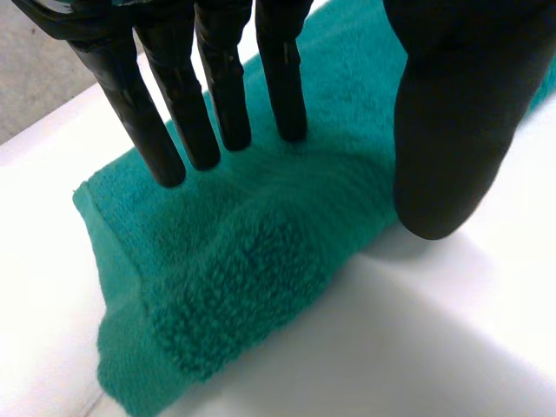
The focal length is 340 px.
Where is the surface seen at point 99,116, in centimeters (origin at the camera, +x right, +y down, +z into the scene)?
(-20.7, -11.0, 39.2)

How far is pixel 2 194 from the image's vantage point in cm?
32.9

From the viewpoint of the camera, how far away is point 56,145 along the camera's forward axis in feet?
1.247

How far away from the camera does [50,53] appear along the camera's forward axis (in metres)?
0.523

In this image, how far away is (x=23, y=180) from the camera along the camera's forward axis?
339mm

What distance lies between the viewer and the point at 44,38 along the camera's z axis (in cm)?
51.4

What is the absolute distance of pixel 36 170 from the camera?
345 mm

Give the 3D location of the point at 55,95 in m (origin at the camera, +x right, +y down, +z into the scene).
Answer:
(-0.362, -0.187, 0.547)

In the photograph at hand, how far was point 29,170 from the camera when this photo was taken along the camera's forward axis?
0.354 meters

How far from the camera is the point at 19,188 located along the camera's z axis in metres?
0.322

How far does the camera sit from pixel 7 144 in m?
0.507
